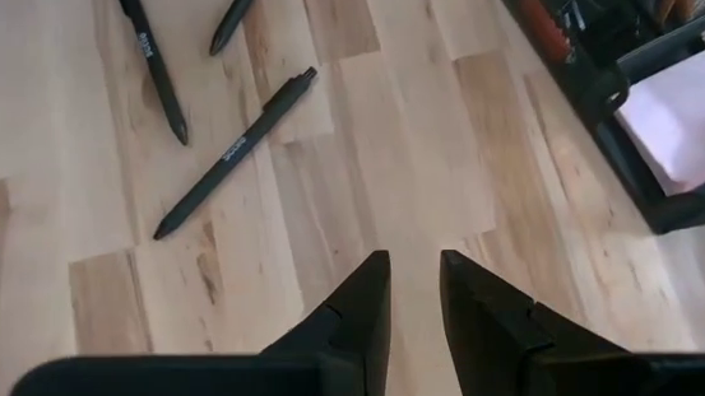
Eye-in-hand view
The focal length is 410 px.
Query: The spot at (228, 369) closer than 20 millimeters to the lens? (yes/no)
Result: no
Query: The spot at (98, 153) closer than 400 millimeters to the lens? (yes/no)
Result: yes
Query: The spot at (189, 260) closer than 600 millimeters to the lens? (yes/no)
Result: yes
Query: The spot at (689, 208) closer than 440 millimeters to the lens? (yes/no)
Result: yes
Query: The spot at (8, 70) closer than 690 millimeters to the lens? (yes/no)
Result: yes
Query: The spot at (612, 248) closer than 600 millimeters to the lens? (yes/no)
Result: yes
